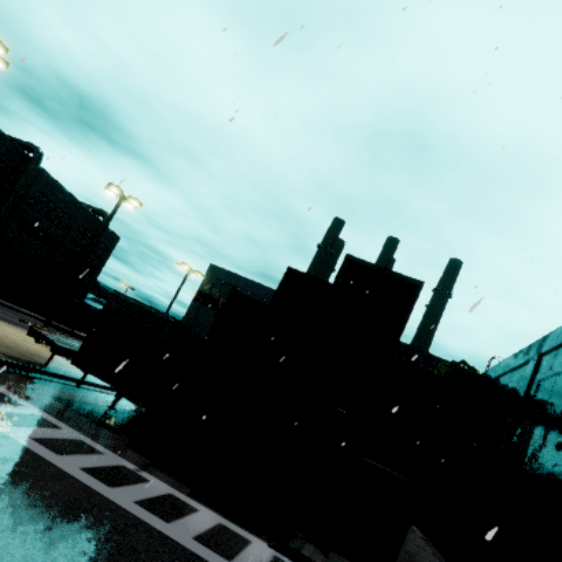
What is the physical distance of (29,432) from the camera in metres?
9.40

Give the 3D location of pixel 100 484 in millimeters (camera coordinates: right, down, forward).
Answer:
(-3609, 4114, 8333)

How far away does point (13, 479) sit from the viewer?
6739 millimetres

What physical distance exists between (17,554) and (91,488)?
317 centimetres

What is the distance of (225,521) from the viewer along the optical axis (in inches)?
386

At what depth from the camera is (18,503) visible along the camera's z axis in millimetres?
6035

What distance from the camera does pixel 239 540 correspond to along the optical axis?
8.94m

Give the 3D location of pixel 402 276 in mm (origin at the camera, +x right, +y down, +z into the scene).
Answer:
(3669, -30, 13469)

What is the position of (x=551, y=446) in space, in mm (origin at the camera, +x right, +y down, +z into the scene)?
(9214, 5737, 14583)

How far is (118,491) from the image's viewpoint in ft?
27.7

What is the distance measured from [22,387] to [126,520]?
831 cm

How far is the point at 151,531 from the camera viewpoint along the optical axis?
728 centimetres

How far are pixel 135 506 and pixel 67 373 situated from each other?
500 inches

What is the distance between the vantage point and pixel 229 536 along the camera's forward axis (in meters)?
8.90

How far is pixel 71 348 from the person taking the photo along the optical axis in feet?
53.6
